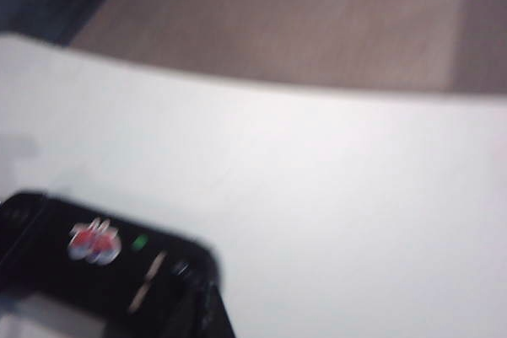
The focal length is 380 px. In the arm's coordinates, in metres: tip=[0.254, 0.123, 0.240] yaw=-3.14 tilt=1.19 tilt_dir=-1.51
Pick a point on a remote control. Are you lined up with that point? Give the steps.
Remote control: pixel (77, 264)
Where the gripper would land if it went straight down: below the picture
Error right in the picture ≈ -0.149 m
Error up in the picture ≈ 0.081 m
Picture right, in the arm's axes = (cos(yaw), sin(yaw)) = (cos(-3.14), sin(-3.14)) = (-1.000, -0.002)
Picture up, in the arm's axes = (-sin(yaw), cos(yaw)) = (0.002, -1.000)
Move = error right × picture right + error up × picture up = -0.149 × (-1.000, -0.002) + 0.081 × (0.002, -1.000) = (0.149, -0.081) m
New position = tip + move = (0.254, 0.123) + (0.149, -0.081) = (0.403, 0.042) m
Distance to move = √(0.149² + (-0.081)²) = 0.170 m
Lined up (within 0.02 m)? 0.170 ≥ 0.02, so no
